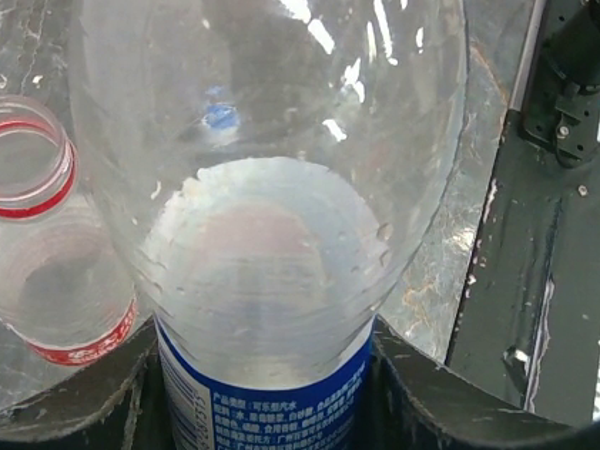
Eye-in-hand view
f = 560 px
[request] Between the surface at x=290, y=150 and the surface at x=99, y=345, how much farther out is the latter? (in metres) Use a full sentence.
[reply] Relative to the camera, the surface at x=99, y=345 is deeper than the surface at x=290, y=150 by 0.180 m.
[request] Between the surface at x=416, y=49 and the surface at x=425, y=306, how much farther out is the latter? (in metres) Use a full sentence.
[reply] Relative to the camera, the surface at x=425, y=306 is deeper than the surface at x=416, y=49 by 0.317 m.
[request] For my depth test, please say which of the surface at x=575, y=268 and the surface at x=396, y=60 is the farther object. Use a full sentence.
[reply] Depth comparison of the surface at x=575, y=268 and the surface at x=396, y=60: the farther is the surface at x=575, y=268.
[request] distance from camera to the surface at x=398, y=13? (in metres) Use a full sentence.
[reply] In camera coordinates, the surface at x=398, y=13 has a depth of 0.088 m.
